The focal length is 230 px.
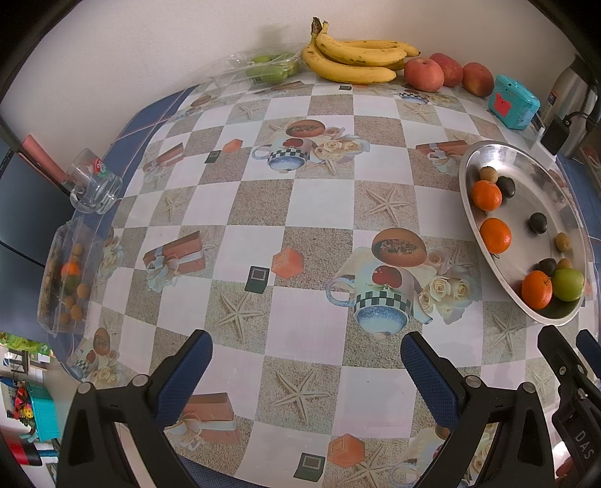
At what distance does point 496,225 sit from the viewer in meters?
0.164

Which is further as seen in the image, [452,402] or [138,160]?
[138,160]

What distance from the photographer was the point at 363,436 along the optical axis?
15.0 cm

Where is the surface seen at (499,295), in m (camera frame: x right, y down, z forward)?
(0.195, 0.032, 0.169)

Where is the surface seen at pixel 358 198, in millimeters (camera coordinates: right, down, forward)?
(56, -68, 228)

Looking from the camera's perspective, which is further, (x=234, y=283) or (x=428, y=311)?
(x=234, y=283)

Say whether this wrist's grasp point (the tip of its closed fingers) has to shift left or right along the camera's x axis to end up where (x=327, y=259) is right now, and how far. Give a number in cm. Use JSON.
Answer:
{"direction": "right", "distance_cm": 2.1}

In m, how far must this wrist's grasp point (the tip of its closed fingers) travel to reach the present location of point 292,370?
0.076

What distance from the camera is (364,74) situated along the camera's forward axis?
0.936 ft

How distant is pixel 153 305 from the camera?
8.81 inches

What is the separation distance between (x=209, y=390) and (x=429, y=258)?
9.58 inches

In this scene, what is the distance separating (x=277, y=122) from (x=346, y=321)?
11.23 inches

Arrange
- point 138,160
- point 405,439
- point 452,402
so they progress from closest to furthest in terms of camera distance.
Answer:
point 452,402, point 405,439, point 138,160

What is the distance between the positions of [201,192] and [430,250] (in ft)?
0.903

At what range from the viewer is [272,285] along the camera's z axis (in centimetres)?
20.9

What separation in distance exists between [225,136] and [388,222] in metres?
0.271

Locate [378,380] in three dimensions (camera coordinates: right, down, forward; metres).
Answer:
(0.061, 0.097, 0.167)

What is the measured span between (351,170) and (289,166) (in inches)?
2.84

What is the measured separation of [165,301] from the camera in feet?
0.731

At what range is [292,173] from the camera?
9.96 inches

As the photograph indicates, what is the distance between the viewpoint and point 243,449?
0.514 feet

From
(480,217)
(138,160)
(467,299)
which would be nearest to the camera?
(467,299)

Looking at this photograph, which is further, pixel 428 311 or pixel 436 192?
pixel 436 192

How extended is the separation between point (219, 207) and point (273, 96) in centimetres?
23.5

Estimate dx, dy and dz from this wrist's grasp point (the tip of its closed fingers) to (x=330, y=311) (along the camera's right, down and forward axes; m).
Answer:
(0.023, 0.005, 0.063)

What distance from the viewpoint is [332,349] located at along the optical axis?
18.2cm

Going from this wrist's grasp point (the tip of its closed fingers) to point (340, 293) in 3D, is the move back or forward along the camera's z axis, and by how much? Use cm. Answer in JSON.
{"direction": "forward", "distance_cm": 6.6}
